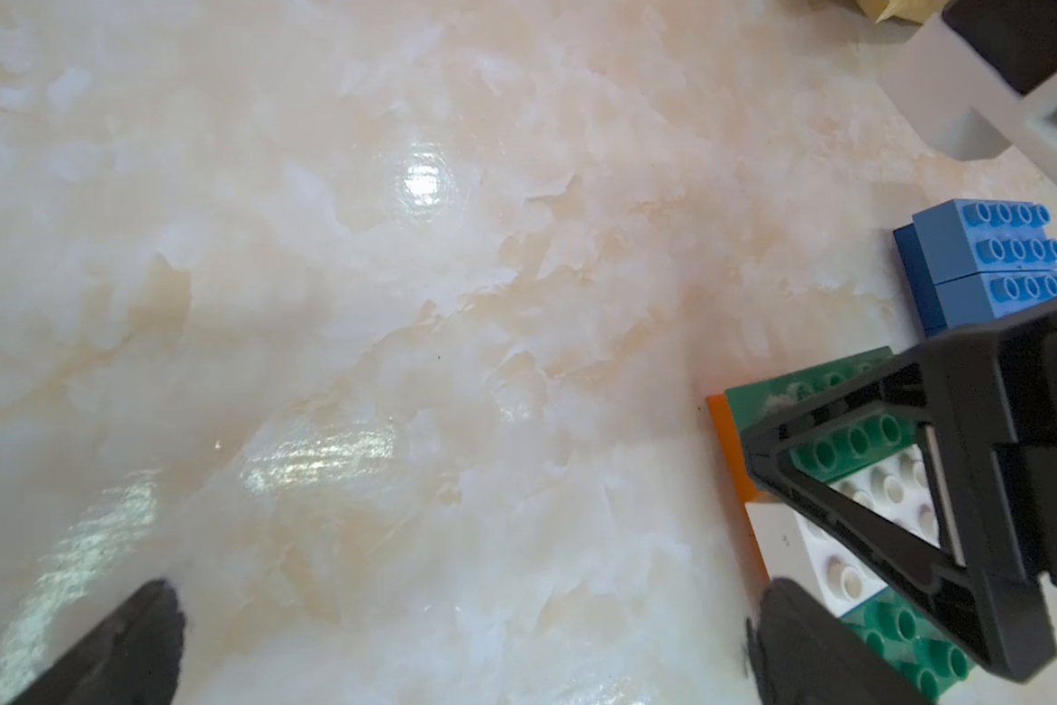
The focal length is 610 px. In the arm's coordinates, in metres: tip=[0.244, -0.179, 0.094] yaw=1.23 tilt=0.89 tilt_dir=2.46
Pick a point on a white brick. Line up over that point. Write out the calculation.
White brick: pixel (801, 549)
Where the gripper would land: (359, 563)
Gap right in the picture ≈ 0.125 m
Gap up in the picture ≈ 0.002 m
Picture right, in the arm's axes = (cos(yaw), sin(yaw)) = (cos(1.23), sin(1.23)) = (0.334, 0.942)
Picture up, in the arm's axes = (-sin(yaw), cos(yaw)) = (-0.942, 0.334)
Move = gap right · picture right + gap up · picture up = 0.125 · (0.334, 0.942) + 0.002 · (-0.942, 0.334) = (0.040, 0.118) m
Target = tip + move = (0.244, -0.179) + (0.040, 0.118) = (0.284, -0.061) m
Length of the move = √(0.040² + 0.118²) = 0.125 m
Lined up already (within 0.02 m)? 0.125 ≥ 0.02, so no
